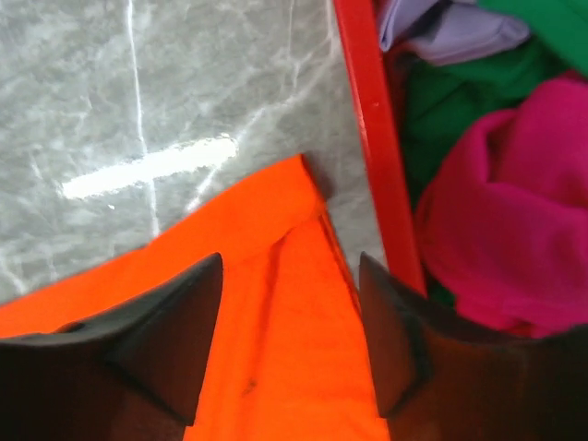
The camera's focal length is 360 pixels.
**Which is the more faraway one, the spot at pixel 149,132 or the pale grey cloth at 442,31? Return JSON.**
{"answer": "spot at pixel 149,132"}

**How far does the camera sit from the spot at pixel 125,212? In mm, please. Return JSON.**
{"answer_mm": 241}

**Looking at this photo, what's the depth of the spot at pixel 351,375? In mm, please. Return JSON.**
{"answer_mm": 259}

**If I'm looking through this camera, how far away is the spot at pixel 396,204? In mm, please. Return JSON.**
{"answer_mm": 148}

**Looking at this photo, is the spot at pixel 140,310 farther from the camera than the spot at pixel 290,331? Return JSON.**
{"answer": false}

